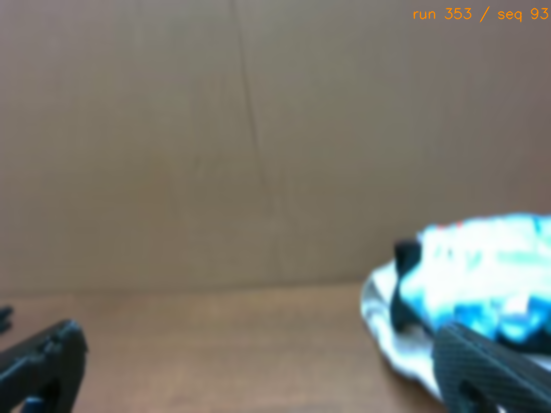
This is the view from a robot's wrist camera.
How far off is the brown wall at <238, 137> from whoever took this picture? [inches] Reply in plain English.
The brown wall at <238, 137> is at a depth of 22.4 in.
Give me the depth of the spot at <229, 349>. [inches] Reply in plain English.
The distance between the camera and the spot at <229, 349> comes out to 20.6 in.
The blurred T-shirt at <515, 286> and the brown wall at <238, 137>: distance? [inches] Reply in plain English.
The actual distance between the blurred T-shirt at <515, 286> and the brown wall at <238, 137> is close to 15.6 in.
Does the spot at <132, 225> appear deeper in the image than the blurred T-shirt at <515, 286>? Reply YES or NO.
YES.
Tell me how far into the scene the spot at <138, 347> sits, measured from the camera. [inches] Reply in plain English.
The camera is separated from the spot at <138, 347> by 21.8 in.
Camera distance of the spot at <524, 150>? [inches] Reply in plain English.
The spot at <524, 150> is at a depth of 21.1 in.
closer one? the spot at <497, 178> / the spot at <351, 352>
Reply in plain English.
For the spot at <497, 178> versus the spot at <351, 352>, closer to the camera is the spot at <351, 352>.
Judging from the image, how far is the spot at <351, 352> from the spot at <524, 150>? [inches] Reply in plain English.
The vector from the spot at <351, 352> to the spot at <524, 150> has a length of 14.6 in.
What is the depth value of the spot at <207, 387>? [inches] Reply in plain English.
In camera coordinates, the spot at <207, 387> has a depth of 18.0 in.
